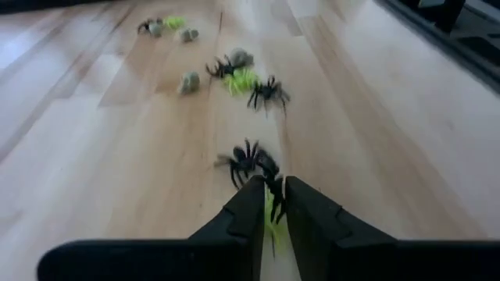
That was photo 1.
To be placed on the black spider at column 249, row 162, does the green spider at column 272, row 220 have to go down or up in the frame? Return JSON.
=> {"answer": "up"}
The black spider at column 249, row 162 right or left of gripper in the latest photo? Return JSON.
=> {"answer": "left"}
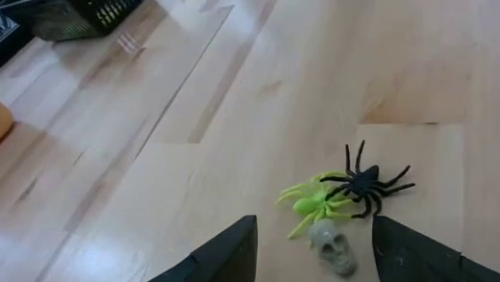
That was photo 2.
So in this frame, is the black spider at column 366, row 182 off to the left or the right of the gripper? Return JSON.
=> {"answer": "right"}
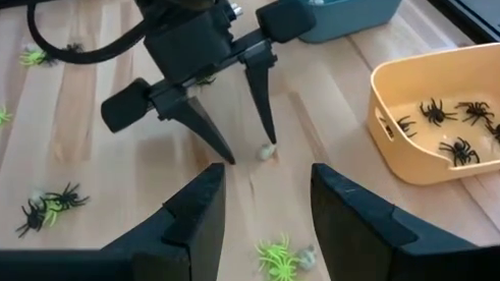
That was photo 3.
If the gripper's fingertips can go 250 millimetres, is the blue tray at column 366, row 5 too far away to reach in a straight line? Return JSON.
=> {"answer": true}
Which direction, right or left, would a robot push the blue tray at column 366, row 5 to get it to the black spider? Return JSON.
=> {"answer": "right"}
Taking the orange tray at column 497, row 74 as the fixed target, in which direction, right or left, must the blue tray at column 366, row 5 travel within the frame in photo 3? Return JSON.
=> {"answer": "right"}
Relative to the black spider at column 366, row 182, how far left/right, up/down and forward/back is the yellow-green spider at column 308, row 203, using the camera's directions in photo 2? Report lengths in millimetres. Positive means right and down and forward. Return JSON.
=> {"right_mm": -22, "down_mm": 8, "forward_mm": 2}
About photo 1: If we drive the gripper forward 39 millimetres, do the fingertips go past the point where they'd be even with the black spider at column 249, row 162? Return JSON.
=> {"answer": true}
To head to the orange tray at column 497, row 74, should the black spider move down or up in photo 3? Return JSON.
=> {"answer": "up"}
